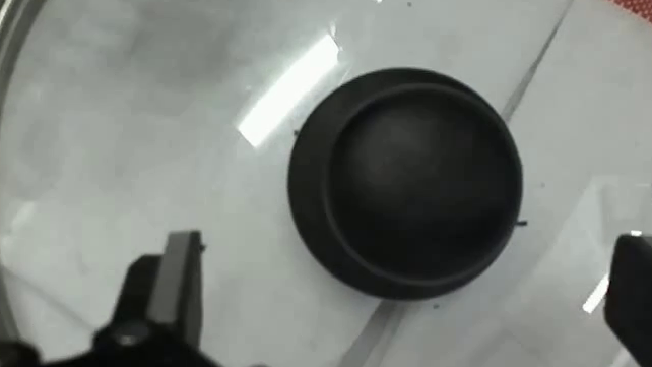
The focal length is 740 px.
**Question:** Quick check: width of the black knob at pixel <403, 164>?
**Answer:** 0.062 m

**Question:** Depth of the black knob at pixel <403, 164> from the viewer?
**Answer:** 0.195 m

